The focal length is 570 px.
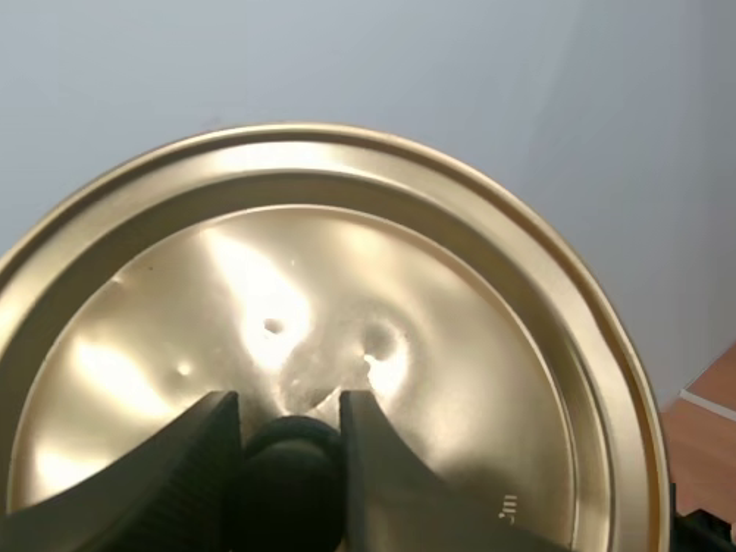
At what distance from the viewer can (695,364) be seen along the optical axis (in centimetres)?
71.1

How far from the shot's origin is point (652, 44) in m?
0.57

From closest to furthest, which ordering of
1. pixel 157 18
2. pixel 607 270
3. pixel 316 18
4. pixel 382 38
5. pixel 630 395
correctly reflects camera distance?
pixel 630 395, pixel 157 18, pixel 316 18, pixel 382 38, pixel 607 270

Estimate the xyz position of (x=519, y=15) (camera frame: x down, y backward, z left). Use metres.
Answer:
(-0.225, -0.490, -0.130)

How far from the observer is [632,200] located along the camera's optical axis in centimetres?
60.0

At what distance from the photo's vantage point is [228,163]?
137mm

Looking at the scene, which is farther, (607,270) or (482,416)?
(607,270)

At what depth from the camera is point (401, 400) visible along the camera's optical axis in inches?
5.52

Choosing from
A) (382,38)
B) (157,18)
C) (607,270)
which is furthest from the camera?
(607,270)

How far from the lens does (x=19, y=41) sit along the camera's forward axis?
329 mm

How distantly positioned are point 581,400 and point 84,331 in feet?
0.40

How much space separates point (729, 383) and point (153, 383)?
0.74 metres

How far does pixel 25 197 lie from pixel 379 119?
0.844 feet

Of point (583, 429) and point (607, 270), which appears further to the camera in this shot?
point (607, 270)

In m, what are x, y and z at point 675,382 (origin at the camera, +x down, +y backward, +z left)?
(0.129, -0.701, -0.372)

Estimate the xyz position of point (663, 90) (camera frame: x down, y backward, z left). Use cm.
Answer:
(-19.0, -58.5, -30.1)

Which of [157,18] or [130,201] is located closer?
[130,201]

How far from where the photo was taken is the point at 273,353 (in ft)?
0.46

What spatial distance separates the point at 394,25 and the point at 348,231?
349 mm

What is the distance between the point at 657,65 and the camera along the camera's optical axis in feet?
1.89

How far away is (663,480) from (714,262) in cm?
65.2

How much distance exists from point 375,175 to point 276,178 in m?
0.02

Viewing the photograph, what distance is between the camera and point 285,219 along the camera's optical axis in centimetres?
14.4
